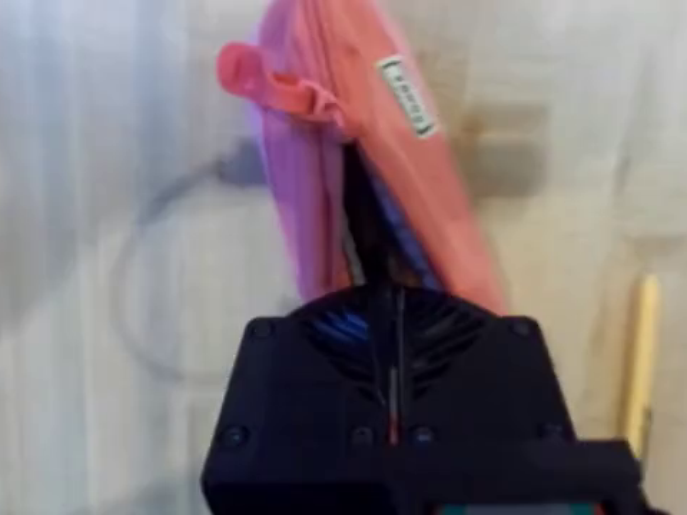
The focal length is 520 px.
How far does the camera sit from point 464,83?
26.0 centimetres

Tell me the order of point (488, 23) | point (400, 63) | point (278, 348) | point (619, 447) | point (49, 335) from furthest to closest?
point (49, 335) > point (488, 23) > point (400, 63) > point (278, 348) > point (619, 447)

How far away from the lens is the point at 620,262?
28.2cm

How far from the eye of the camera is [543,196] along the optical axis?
274mm

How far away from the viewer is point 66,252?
286mm

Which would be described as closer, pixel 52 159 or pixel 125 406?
pixel 52 159

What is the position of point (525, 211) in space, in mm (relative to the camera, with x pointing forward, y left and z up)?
(276, -99, 25)

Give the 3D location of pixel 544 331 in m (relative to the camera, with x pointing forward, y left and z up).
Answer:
(0.293, -0.116, -0.043)

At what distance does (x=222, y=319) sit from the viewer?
0.294 metres

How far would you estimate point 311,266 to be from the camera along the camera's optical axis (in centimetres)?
22.0

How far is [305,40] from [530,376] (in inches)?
5.50

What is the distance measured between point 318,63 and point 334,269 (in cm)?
8.1

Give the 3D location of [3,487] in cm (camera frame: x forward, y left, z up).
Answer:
(32.4, 19.7, -13.4)

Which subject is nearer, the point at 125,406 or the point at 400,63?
the point at 400,63

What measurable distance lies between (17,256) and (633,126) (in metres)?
0.329

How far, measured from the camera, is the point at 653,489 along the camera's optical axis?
12.54 inches

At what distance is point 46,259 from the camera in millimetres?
287

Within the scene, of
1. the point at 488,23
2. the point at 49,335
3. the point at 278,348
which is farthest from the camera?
the point at 49,335

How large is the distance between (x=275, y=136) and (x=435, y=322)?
100 millimetres

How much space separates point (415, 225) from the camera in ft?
0.677

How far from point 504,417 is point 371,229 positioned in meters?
0.119

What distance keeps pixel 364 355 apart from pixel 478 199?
0.147 meters

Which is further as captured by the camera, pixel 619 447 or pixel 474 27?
pixel 474 27
